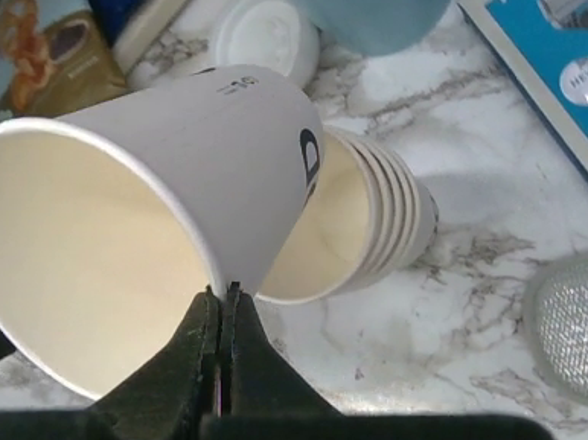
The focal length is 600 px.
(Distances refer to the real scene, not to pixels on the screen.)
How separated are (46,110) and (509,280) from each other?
0.419m

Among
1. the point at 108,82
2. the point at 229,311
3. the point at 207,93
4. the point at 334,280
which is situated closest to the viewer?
the point at 229,311

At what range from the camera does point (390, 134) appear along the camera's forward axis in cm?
45.0

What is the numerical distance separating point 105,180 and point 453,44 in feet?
1.055

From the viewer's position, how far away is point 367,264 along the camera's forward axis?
11.31 inches

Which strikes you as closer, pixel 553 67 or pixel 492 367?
pixel 553 67

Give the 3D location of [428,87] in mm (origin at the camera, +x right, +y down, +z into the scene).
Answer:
(96, -95, 439)

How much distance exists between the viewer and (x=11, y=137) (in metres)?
0.141

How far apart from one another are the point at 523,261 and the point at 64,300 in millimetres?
315

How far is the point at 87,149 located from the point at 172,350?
0.284 ft

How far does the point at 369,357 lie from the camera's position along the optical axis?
44.9 centimetres

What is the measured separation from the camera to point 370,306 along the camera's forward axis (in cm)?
45.0

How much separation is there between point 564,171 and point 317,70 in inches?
7.73

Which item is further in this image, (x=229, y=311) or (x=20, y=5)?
(x=20, y=5)

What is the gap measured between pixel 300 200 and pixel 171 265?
51 mm

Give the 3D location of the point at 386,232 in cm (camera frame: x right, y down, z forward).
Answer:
(4.3, 0.6, 28.6)

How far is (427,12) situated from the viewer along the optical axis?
0.423 meters

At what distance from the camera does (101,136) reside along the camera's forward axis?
0.132m

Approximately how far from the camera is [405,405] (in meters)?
0.435

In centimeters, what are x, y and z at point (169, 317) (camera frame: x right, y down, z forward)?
(-4.0, 3.2, 19.1)

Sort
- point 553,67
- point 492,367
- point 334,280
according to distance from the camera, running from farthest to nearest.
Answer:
point 492,367 > point 553,67 > point 334,280

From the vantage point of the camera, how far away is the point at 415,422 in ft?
0.112
